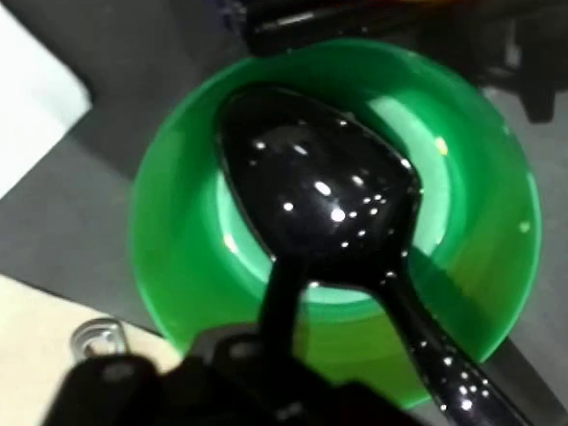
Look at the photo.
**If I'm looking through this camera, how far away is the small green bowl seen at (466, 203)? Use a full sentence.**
The small green bowl seen at (466, 203) lies at roughly 24.0cm from the camera.

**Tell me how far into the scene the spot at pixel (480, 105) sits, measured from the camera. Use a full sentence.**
The z-distance from the camera to the spot at pixel (480, 105) is 19.0cm.

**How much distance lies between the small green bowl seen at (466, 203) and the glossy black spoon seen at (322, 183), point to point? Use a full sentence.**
The distance of the small green bowl seen at (466, 203) from the glossy black spoon seen at (322, 183) is about 5.6cm.

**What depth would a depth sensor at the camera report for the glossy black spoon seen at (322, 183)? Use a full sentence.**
The range from the camera to the glossy black spoon seen at (322, 183) is 21.8cm.

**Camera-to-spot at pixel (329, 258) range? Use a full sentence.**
Looking through the camera, the spot at pixel (329, 258) is about 23.0cm away.

